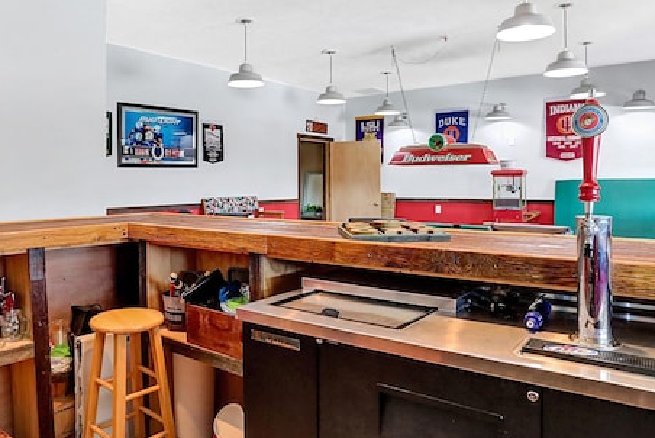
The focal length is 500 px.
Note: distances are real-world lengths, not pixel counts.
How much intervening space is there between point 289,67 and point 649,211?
4.45 metres

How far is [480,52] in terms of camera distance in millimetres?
5366

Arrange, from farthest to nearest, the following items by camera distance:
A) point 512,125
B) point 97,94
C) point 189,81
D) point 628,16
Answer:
point 512,125
point 189,81
point 628,16
point 97,94

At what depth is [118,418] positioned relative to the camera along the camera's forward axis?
1842 mm

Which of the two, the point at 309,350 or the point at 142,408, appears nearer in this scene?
the point at 309,350

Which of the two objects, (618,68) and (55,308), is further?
(618,68)

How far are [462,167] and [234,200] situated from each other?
3231 mm

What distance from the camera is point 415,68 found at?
607cm

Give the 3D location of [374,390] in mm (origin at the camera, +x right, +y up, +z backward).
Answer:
(117, -442, -1344)

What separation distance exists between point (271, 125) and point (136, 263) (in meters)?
4.36

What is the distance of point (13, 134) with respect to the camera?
2615 mm

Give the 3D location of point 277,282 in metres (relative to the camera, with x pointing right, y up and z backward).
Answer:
(-0.19, -0.23, -1.90)

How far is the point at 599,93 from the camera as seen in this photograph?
593 centimetres

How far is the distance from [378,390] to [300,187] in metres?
6.49

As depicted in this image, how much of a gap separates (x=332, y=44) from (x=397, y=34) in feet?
2.11

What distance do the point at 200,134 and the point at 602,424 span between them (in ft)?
16.6

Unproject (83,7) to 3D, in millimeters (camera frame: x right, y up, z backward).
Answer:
(-1489, 1284, -2899)

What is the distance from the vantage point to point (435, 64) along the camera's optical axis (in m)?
5.84

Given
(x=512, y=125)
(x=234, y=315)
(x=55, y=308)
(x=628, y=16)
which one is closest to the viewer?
(x=234, y=315)

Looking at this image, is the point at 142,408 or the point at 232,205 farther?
the point at 232,205

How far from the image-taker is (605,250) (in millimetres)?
1207

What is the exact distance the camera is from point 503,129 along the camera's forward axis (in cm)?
698

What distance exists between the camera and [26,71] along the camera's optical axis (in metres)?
2.65
